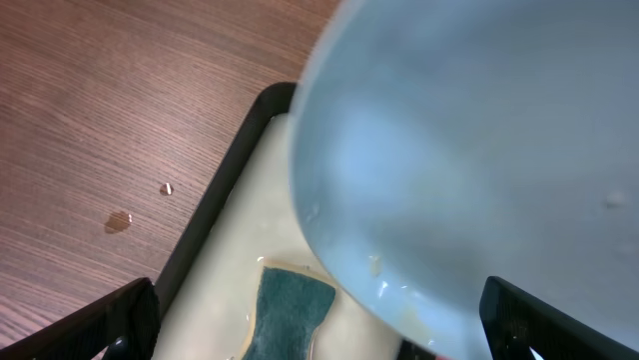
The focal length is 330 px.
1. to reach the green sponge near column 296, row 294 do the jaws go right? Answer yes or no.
no
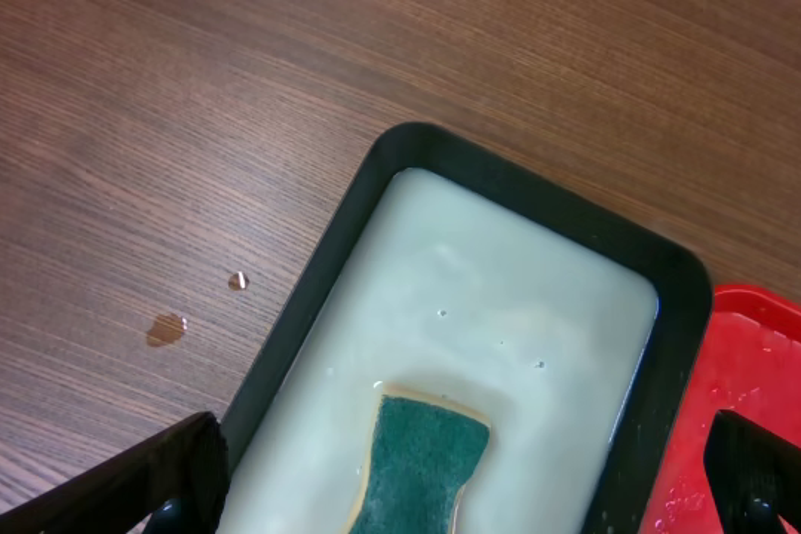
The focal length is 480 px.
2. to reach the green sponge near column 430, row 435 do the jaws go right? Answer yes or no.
no
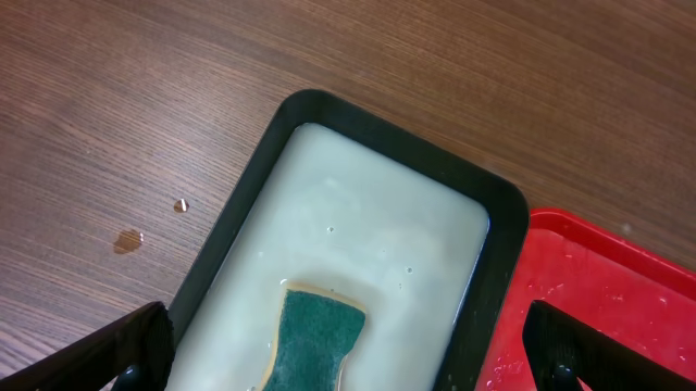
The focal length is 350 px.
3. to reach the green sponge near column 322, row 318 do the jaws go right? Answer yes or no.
no
